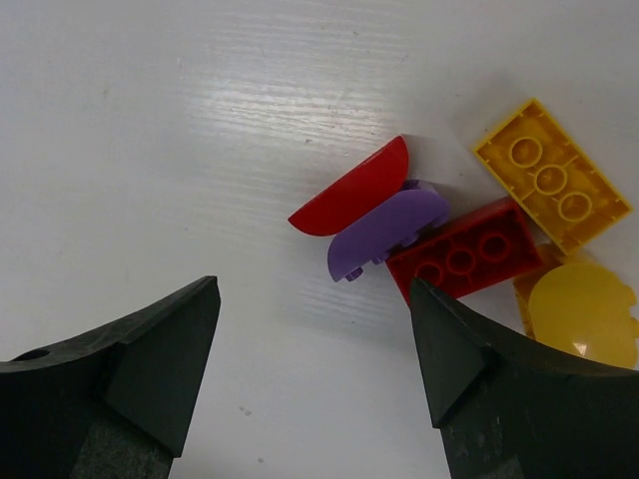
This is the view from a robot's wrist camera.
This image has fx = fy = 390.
Which side edge of the image, right or left, would the red studded brick near (x=464, y=257) reach first if pushed sideways along the shortest route out?
A: left
B: right
Answer: B
Scanning the camera image from right to left, does the yellow studded brick near (x=549, y=176) show up later than the gripper?
A: yes
B: no
Answer: B
Which border of the frame, right or left, lies nearest the red studded brick near (x=464, y=257)?
A: left
B: right
Answer: B
